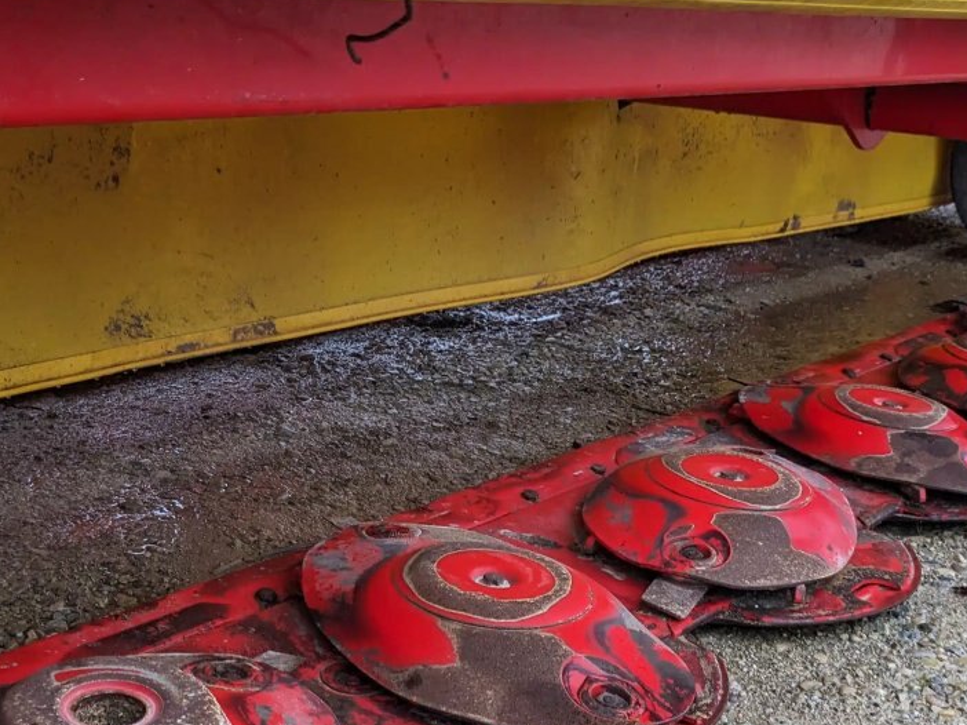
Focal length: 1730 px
Out of the surface at (26, 69) and the surface at (634, 676), the one further from the camera is the surface at (634, 676).
Judging by eye, the red disc housing at (495, 631) is 1.44 metres from the camera.
In this image, the depth of the surface at (916, 473) is roughly 1.95 metres.
The red disc housing at (495, 631) and the surface at (167, 203) are 0.85 metres apart.
Straight-line distance, the surface at (26, 69) to the surface at (634, 676): 0.71 metres.
The depth at the surface at (167, 203) is 2.05 metres.
